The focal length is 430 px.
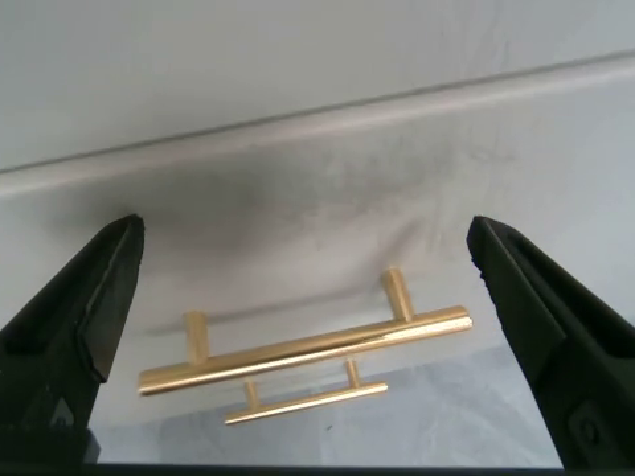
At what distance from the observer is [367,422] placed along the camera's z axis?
1.987ft

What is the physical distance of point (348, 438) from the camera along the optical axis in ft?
1.96

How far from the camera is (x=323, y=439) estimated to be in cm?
59.7

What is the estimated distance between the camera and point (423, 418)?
60.9 cm

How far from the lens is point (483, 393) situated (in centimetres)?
62.3

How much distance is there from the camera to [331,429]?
1.974ft

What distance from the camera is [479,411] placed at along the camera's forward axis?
61.3 centimetres
